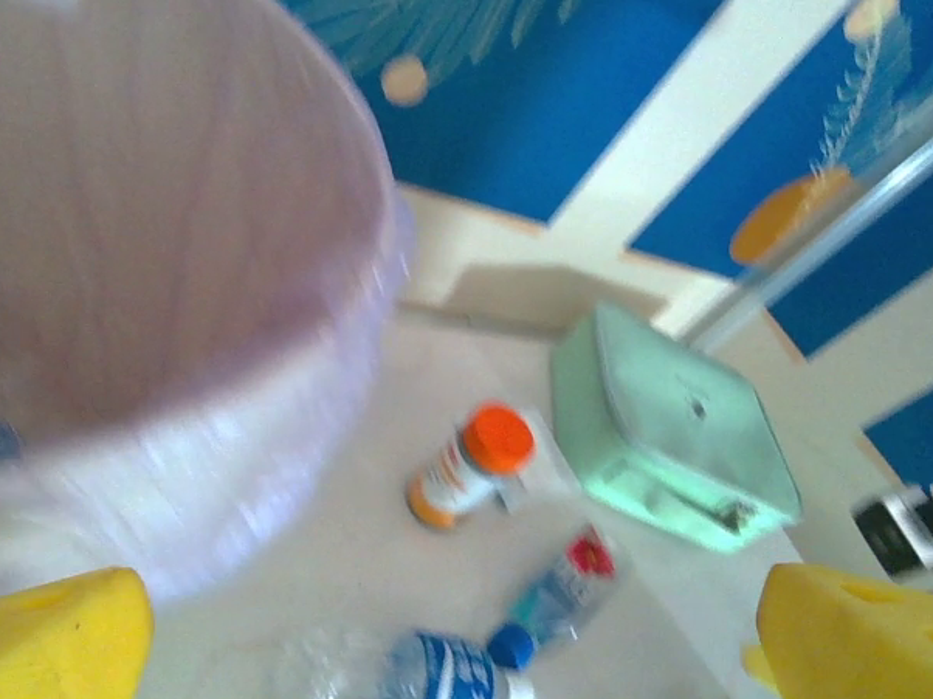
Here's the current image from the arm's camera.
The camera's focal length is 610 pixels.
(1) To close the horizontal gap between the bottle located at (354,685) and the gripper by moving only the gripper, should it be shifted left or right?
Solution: left
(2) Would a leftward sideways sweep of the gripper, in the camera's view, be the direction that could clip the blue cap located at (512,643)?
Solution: no
